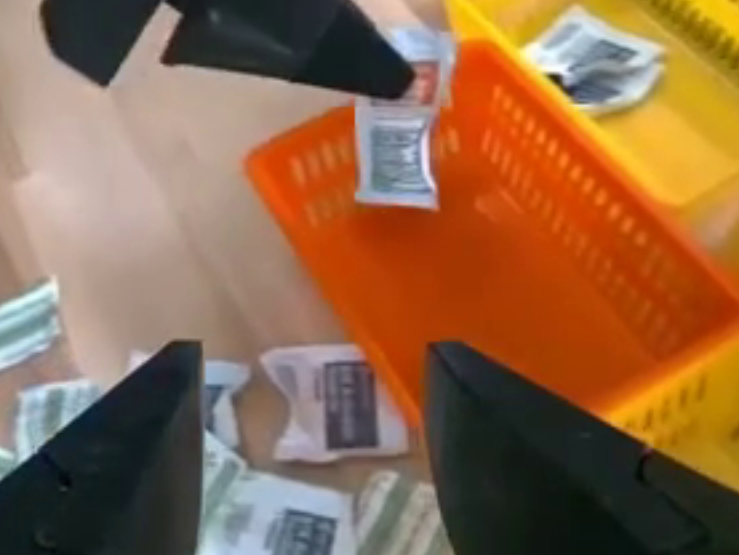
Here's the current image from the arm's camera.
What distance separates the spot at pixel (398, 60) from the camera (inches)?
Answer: Approximately 10.6 inches.
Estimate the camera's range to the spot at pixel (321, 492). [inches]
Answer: Approximately 12.7 inches.
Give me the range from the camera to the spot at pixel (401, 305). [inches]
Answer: Approximately 14.1 inches.
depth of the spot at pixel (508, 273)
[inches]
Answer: Approximately 14.3 inches.
